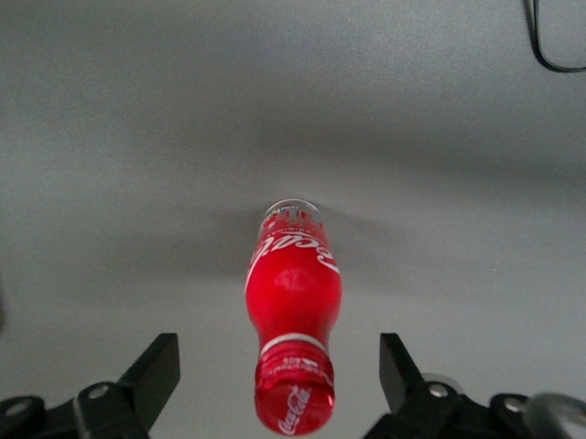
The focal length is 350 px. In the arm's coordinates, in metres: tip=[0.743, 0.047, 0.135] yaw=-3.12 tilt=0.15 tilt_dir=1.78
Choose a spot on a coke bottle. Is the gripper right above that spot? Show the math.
Coke bottle: pixel (294, 283)
Spot straight below the gripper: (275, 341)
Gap right in the picture ~ 0.010 m
Gap up in the picture ~ 0.025 m
Picture right, in the arm's axes = (cos(yaw), sin(yaw)) = (cos(-3.12), sin(-3.12)) = (-1.000, -0.022)
Picture up, in the arm's axes = (-sin(yaw), cos(yaw)) = (0.022, -1.000)
Move = gap right * picture right + gap up * picture up = 0.010 * (-1.000, -0.022) + 0.025 * (0.022, -1.000) = (-0.009, -0.025) m
Goal = tip + move = (0.743, 0.047) + (-0.009, -0.025) = (0.734, 0.022) m
Length of the move = sqrt((-0.009)**2 + (-0.025)**2) = 0.027 m
Lined up (within 0.02 m)? 0.027 >= 0.02, so no
